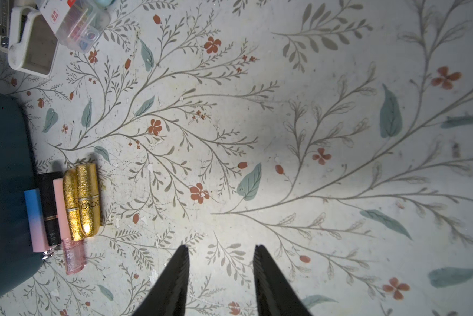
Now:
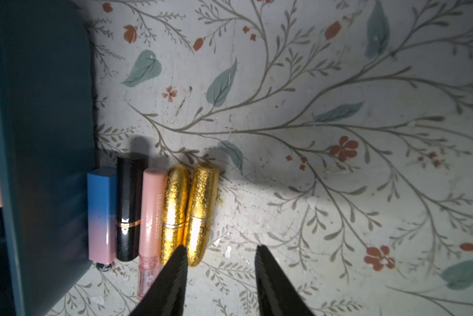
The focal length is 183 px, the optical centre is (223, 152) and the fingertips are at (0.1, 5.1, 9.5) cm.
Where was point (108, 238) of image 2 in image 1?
[42, 232]
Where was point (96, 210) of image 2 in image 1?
[32, 214]
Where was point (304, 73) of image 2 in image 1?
[122, 91]
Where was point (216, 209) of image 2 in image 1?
[103, 193]
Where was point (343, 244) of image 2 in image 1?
[176, 191]
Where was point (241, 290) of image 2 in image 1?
[132, 250]
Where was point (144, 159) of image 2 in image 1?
[57, 173]
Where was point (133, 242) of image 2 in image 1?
[55, 230]
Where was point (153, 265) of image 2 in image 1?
[70, 244]
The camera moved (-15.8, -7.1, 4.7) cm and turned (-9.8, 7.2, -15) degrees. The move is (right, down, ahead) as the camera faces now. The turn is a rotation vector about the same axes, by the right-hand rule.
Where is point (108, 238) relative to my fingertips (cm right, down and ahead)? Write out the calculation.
In image 1: (42, 232)
Lens distortion: small
Corrected for the turn = (42, 232) rotated by (9.8, -7.2, 15) degrees = (-14, 150)
Shift in x = -14 − 108 = -122 px
Pixels from centre = -14 − 223 = -237 px
Depth = (focal length × move right − pixels from centre × move ahead) ÷ shift = (183 × (-15.8) − (-237) × 4.7) ÷ (-122) = (-2891.4 − (-1113.9)) ÷ (-122) = -1777.5 ÷ (-122) = 14.6 cm
Right of the camera ≈ -9.2 cm
Down from the camera ≈ 6.4 cm
From the fingertips = (right, down, depth) − fingertips = (-9.2, 6.4, 14.6) − (0.1, 5.1, 9.5) = (-9.3, 1.3, 5.1) cm
Between the fingers? no
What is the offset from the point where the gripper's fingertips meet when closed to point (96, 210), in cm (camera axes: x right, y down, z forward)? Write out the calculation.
In image 1: (32, 214)
Lens distortion: small
Corrected for the turn = (32, 214) rotated by (9.8, -7.2, 15) degrees = (-26, 127)
Shift in x = -26 − 96 = -122 px
Pixels from centre = -26 − 223 = -249 px
Depth = (focal length × move right − pixels from centre × move ahead) ÷ shift = (183 × (-15.8) − (-249) × 4.7) ÷ (-122) = (-2891.4 − (-1170.3)) ÷ (-122) = -1721.1 ÷ (-122) = 14.1 cm
Right of the camera ≈ -9.8 cm
Down from the camera ≈ 4.2 cm
From the fingertips = (right, down, depth) − fingertips = (-9.8, 4.2, 14.1) − (0.1, 5.1, 9.5) = (-9.9, -0.9, 4.6) cm
Between the fingers? no
